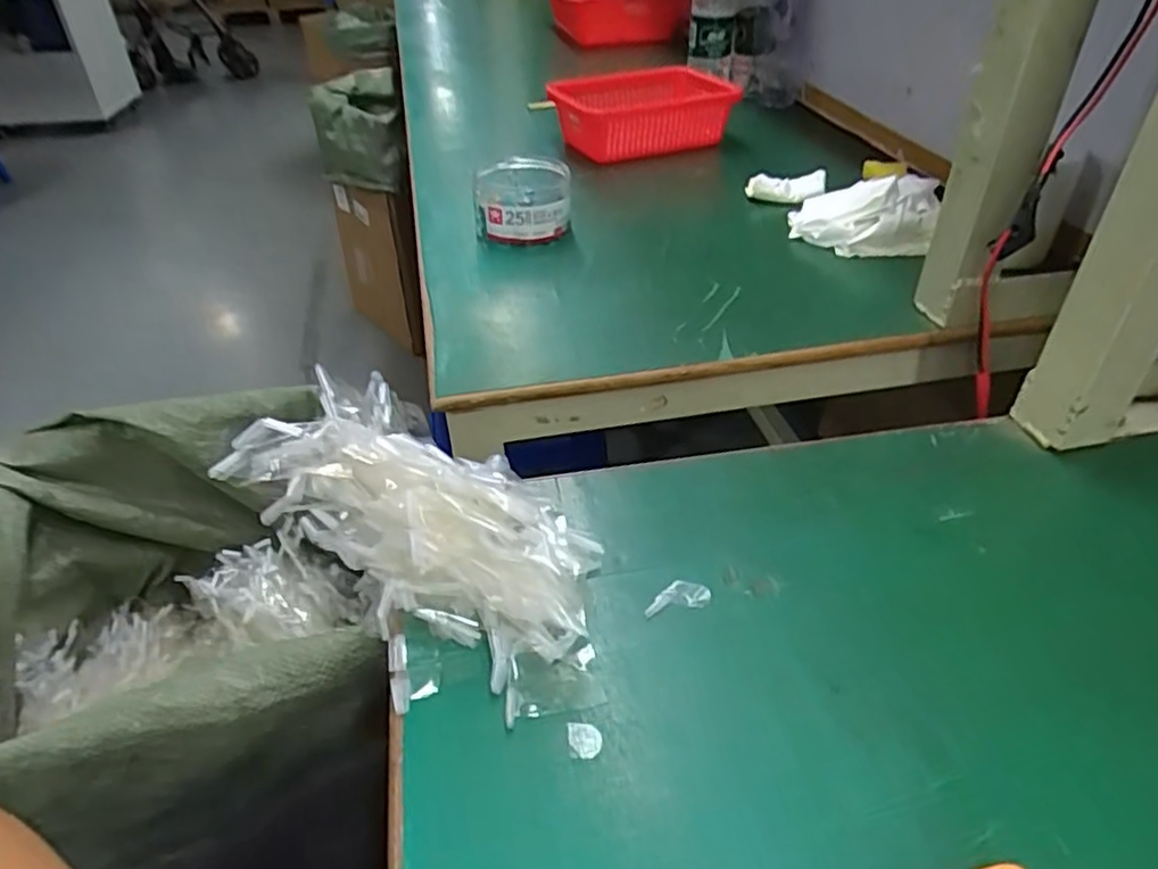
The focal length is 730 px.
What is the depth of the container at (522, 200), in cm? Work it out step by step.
Endpoints: (474, 200), (571, 200)
Actual span ~ 9.8 cm
Span in pixels = 571 - 474 = 97 px
Distance = focal length * actual span / span in pixels = 730 * 9.8 / 97 = 73.8 cm
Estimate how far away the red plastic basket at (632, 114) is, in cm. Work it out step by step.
Endpoints: (558, 120), (742, 97)
Actual span ~ 24.3 cm
Span in pixels = sqrt((742 - 558)**2 + (120 - 97)**2) = 185 px
Distance = focal length * actual span / span in pixels = 730 * 24.3 / 185 = 95.9 cm
